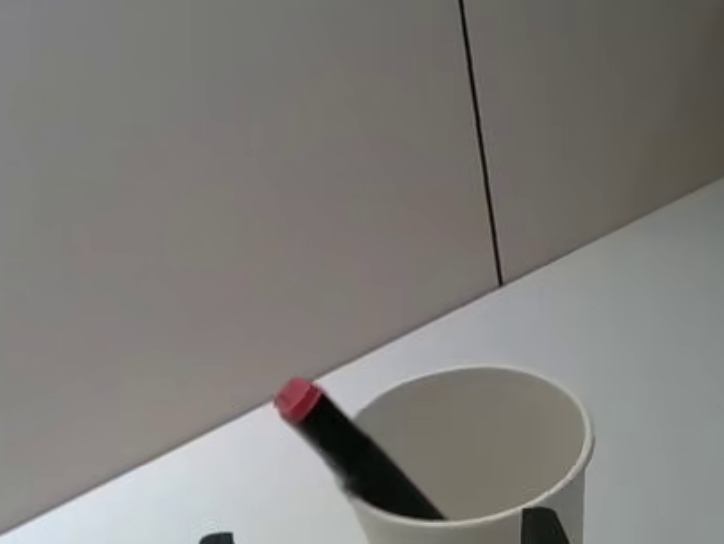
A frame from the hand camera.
Find which of the white paper-cup pen holder at x=477, y=486 and the surface at x=436, y=22 lies farther from the camera.
surface at x=436, y=22
Which is at a greater distance from the camera, the surface at x=671, y=411 or the surface at x=575, y=507?
surface at x=671, y=411
Give the 3D distance separating the surface at x=537, y=191 and the surface at x=671, y=411. Use inches. Roughly is fine. Number only.
9
closer one? the red cap at x=298, y=400 / the surface at x=400, y=68
red cap at x=298, y=400
how far away is the surface at x=418, y=527 from the camera in this shot
Use inches. Roughly is fine. Number only.
8
Quick one: depth of the surface at x=537, y=191? Use inches. Roughly is fine. Number only.
22
i need the depth for the surface at x=398, y=493
Use inches. Roughly is fine. Number only.
9
